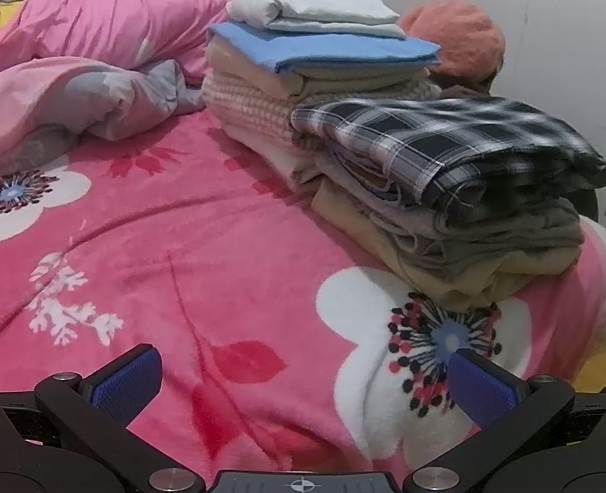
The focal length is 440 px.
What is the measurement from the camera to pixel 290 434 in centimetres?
26.3

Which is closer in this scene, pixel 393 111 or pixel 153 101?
pixel 393 111

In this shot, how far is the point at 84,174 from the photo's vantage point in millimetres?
562

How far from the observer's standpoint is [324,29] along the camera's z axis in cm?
46.7

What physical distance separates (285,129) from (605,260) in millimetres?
436

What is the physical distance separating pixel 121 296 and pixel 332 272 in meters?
0.187

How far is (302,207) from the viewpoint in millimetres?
512

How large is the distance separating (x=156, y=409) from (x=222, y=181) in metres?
0.360

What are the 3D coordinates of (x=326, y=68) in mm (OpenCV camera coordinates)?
(24, -189, 444)

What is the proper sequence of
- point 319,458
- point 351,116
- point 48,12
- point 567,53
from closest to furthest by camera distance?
point 319,458 → point 351,116 → point 48,12 → point 567,53

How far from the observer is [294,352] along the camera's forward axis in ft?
1.027

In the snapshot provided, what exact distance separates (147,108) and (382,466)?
572mm

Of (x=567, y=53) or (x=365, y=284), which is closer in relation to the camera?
(x=365, y=284)

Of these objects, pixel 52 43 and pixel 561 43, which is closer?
pixel 52 43

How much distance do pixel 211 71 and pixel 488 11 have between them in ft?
3.436

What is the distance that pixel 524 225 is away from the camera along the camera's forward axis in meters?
0.368

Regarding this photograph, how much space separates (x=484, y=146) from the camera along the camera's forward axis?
0.940 feet

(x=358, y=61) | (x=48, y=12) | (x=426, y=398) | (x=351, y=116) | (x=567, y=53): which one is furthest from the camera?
(x=567, y=53)

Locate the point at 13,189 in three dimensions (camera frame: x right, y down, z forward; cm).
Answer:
(-40.3, -7.8, 52.1)

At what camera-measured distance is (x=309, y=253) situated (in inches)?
16.77

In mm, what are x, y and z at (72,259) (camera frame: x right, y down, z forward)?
(-222, 13, 388)

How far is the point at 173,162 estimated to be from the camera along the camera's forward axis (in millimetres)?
611

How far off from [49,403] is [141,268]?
1.038 feet
